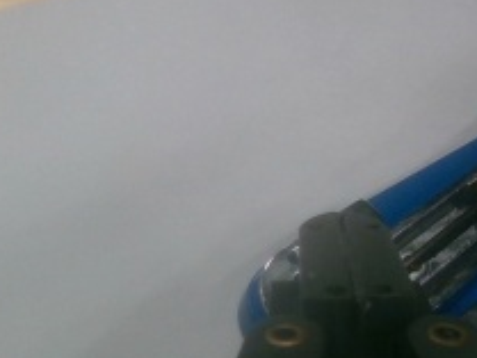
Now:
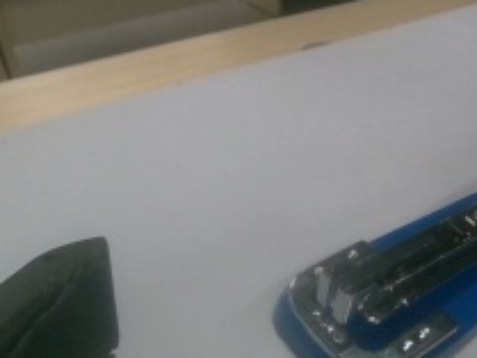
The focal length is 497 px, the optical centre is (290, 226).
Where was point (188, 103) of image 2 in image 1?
[115, 10]
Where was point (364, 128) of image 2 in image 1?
[350, 40]
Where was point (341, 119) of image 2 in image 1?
[320, 28]
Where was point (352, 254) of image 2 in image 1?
[350, 223]
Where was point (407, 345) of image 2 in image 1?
out of view
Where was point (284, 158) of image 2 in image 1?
[246, 82]
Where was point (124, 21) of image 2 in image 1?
out of view
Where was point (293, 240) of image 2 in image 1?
[263, 199]
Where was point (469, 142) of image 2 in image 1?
out of view
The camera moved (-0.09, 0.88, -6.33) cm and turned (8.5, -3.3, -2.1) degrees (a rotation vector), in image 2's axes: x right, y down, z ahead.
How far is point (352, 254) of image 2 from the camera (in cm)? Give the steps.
Match in image 1: (350, 223)
Lens distortion: small
Corrected for the turn = (350, 223) rotated by (-8.5, 3.3, 2.1) degrees = (379, 300)
Parallax in y = 300 - 254 = 46 px
Pixels from centre = 300 - 226 = 74 px
Depth = (focal length · move down - pixels from centre · move ahead) / parallax = (497 · 0.88 - 74 · (-6.33)) / 46 = (437.36 - (-468.42)) / 46 = 905.78 / 46 = 19.7 cm
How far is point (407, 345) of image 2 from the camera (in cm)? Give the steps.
Match in image 1: out of view, so can't triangulate
Depth ≈ 17.3 cm
